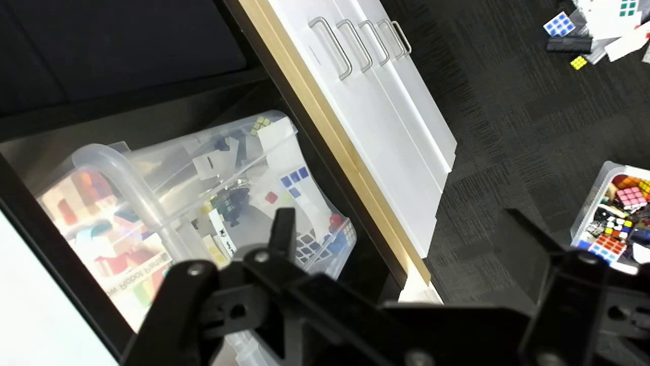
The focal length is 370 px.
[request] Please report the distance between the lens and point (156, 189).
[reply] It's 30.9 centimetres away.
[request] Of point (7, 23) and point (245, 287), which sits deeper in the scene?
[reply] Point (7, 23) is further.
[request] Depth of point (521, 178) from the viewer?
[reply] Approximately 135.5 centimetres.
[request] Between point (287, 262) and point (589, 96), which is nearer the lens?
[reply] It's point (287, 262).
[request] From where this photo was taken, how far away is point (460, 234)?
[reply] Point (460, 234) sits about 150.6 centimetres away.
